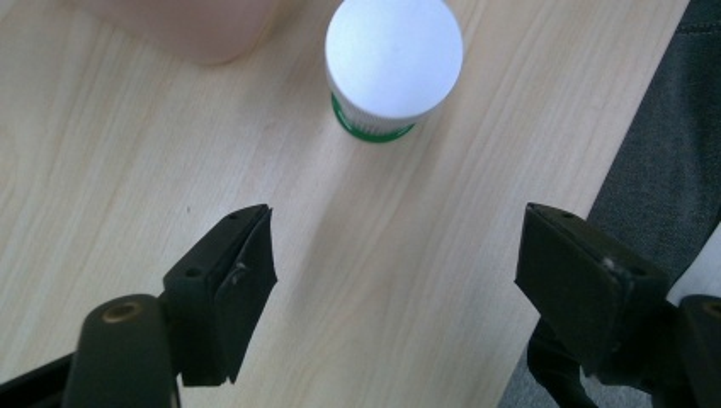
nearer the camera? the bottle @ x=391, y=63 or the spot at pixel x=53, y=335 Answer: The bottle @ x=391, y=63 is closer to the camera.
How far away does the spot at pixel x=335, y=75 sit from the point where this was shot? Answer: 4.2 in from the camera.
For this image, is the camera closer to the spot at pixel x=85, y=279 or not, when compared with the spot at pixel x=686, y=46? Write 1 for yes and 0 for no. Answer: 1
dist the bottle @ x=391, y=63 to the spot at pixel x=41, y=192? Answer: 6.0 in or so.
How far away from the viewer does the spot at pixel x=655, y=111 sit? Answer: It's 9.3 in away.
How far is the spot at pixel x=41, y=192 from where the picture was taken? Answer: About 6.0 in.
